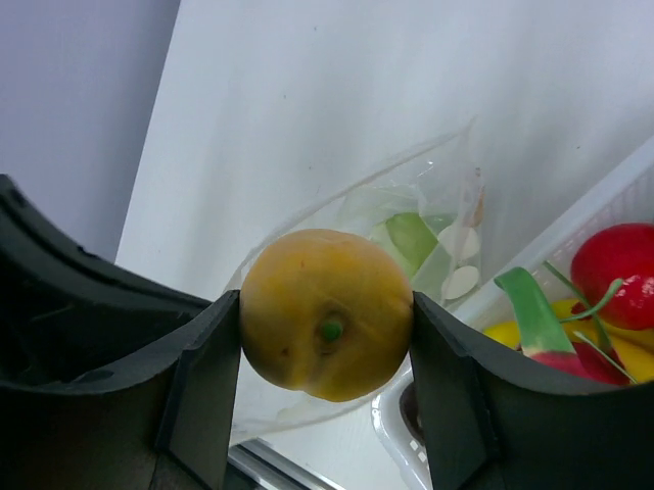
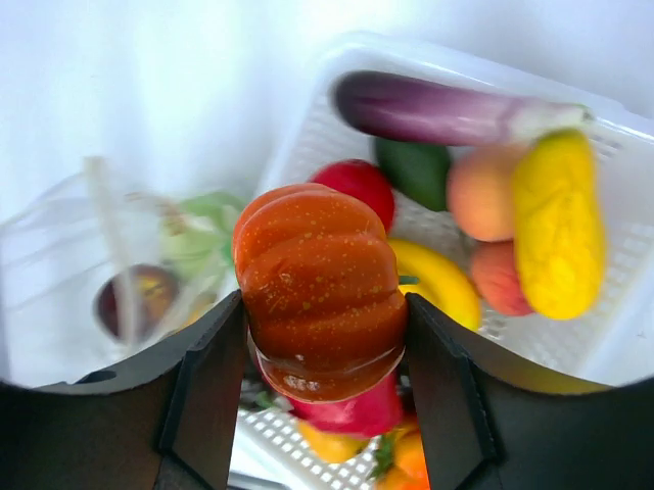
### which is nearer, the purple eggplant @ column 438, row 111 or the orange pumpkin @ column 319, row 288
the orange pumpkin

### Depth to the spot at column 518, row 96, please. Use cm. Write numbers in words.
twenty-four centimetres

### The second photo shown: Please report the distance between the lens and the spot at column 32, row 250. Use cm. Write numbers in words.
sixty-one centimetres

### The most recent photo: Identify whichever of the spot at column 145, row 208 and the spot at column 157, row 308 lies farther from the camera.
the spot at column 145, row 208

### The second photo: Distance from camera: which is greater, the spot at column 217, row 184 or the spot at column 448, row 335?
the spot at column 217, row 184

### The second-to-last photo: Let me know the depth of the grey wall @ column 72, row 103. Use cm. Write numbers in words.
fifty-seven centimetres

